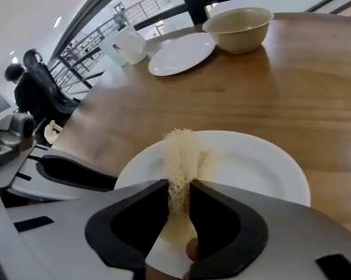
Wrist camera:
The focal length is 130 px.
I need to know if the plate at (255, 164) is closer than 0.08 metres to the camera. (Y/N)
N
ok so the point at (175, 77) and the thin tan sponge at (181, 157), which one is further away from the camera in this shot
Farther: the point at (175, 77)
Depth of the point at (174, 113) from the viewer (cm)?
Approximately 18.0 centimetres.
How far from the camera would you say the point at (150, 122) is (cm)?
Roughly 19.4 centimetres from the viewpoint.
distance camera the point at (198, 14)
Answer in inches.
Maybe 12.6 inches.
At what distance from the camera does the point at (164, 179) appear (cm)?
I'd estimate 11.1 centimetres.
